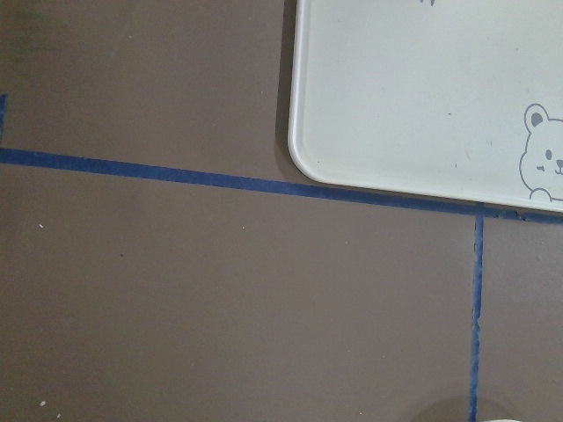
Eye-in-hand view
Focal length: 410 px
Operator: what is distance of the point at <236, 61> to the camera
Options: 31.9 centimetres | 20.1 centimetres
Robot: 31.9 centimetres
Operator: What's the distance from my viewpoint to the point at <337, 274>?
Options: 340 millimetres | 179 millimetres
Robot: 340 millimetres
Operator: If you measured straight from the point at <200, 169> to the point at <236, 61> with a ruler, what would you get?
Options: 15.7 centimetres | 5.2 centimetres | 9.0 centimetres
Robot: 9.0 centimetres
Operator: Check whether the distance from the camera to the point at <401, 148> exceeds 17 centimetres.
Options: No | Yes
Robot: Yes
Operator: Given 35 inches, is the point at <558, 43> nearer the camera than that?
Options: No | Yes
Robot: Yes
